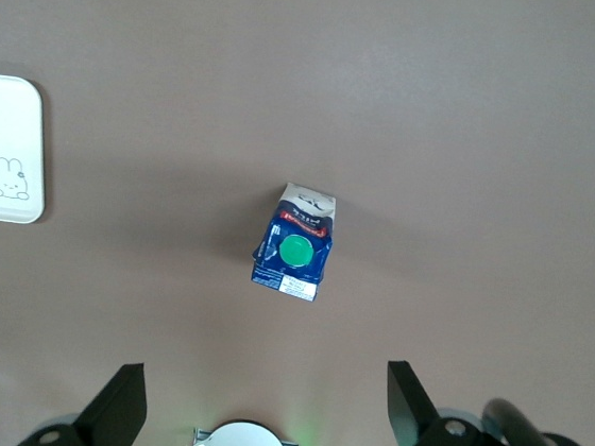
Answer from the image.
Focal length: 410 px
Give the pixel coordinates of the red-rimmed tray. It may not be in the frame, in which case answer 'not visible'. not visible
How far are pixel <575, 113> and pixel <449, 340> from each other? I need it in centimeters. 39 cm
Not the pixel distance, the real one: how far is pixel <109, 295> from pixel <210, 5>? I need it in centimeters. 48 cm
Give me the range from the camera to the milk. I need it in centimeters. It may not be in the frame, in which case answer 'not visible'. 43 cm
